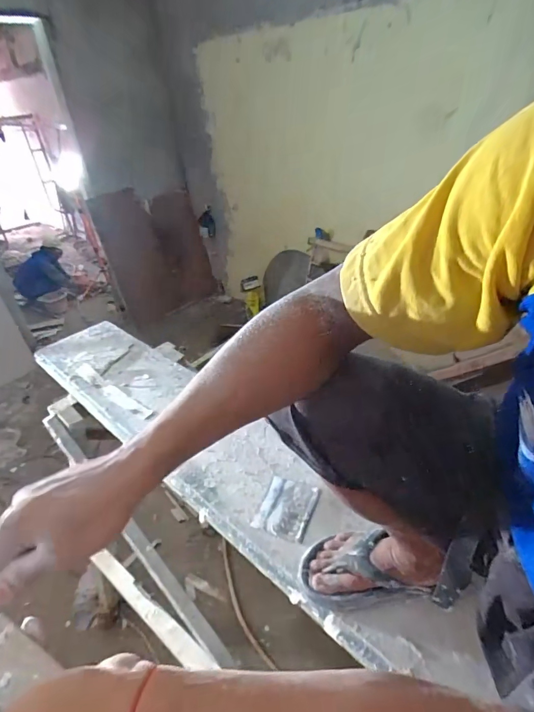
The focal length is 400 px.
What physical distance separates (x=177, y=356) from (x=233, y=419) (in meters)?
1.01

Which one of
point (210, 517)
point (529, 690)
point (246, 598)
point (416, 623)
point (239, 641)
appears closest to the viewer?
point (529, 690)

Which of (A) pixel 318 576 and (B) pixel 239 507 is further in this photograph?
(B) pixel 239 507

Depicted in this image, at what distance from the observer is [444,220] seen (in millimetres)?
255

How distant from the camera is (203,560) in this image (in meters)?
2.04

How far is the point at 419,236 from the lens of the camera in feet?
0.89

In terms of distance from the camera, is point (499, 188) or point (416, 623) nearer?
point (499, 188)

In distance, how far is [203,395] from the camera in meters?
0.33

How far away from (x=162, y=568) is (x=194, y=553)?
4.074 feet

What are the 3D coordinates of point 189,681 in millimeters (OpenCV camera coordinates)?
(-46, 194, 236)

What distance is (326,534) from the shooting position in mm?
738

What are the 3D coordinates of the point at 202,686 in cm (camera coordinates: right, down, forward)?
(-3.8, 19.6, 23.5)

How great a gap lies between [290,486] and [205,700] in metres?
0.60

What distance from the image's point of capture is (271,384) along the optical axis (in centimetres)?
35.8

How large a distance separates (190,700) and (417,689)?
143 mm

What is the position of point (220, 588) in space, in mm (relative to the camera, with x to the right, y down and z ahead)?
(-230, 1159, 1976)

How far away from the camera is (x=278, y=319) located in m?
0.35

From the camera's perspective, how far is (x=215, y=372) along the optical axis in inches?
13.49

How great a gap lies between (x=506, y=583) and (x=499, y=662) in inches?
3.49

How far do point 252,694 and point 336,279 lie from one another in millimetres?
297

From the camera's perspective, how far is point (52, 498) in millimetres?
283

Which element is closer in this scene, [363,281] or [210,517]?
[363,281]

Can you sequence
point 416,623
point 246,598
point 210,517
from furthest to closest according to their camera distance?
point 246,598
point 210,517
point 416,623
